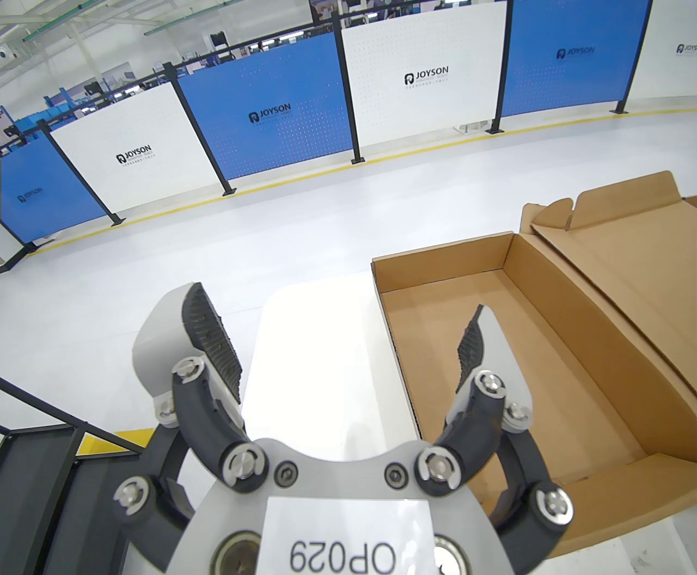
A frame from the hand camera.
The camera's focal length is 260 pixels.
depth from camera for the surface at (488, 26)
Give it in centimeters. 214.8
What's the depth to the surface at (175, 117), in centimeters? 221.8
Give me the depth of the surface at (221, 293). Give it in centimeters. 167.3
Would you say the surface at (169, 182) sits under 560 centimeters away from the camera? Yes
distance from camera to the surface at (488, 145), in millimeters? 2493
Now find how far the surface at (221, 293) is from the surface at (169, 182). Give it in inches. 67.9
